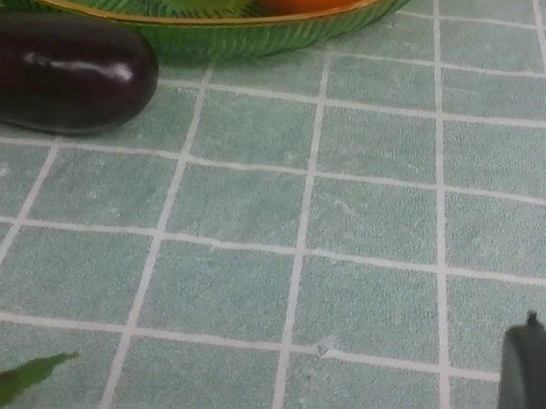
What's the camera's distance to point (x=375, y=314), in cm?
about 26.6 centimeters
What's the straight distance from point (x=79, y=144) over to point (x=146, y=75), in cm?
about 4.0 centimeters
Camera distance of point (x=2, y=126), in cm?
about 32.4 centimeters
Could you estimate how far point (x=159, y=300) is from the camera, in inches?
about 10.5 inches
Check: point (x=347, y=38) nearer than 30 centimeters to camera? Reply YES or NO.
NO
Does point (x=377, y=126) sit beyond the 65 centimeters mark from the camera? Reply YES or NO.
NO
